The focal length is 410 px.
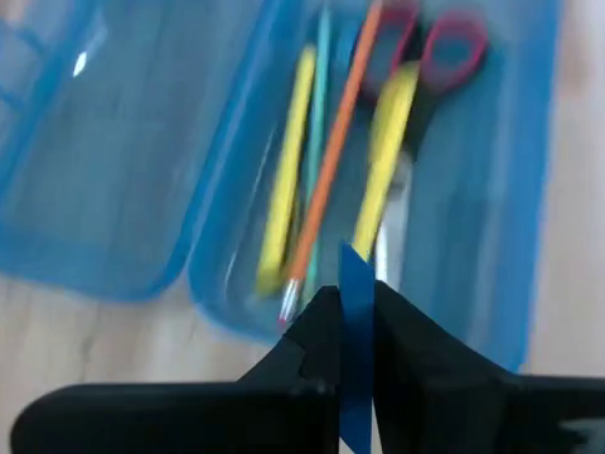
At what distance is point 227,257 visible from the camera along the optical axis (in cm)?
19.8

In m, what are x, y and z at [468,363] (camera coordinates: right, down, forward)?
(0.026, 0.022, 0.064)

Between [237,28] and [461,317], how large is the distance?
210 millimetres

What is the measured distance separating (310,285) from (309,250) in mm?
17

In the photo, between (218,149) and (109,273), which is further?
(218,149)

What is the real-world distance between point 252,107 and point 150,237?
8.8 cm

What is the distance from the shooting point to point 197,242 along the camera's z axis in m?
0.179

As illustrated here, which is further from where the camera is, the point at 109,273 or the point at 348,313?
the point at 109,273

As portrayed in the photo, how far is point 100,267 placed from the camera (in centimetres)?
19.3

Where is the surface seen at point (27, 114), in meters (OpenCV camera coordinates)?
(-0.155, -0.063, 0.231)

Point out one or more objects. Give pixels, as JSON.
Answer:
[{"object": "blue eraser", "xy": [353, 267]}]

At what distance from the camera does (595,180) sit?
0.716ft

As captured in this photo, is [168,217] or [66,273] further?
[168,217]

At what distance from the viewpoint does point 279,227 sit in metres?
0.199

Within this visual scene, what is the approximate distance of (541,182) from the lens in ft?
0.681

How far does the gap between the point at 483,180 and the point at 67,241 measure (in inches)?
8.62

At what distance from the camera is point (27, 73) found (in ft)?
0.764

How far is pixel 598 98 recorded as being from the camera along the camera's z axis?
23.5 cm
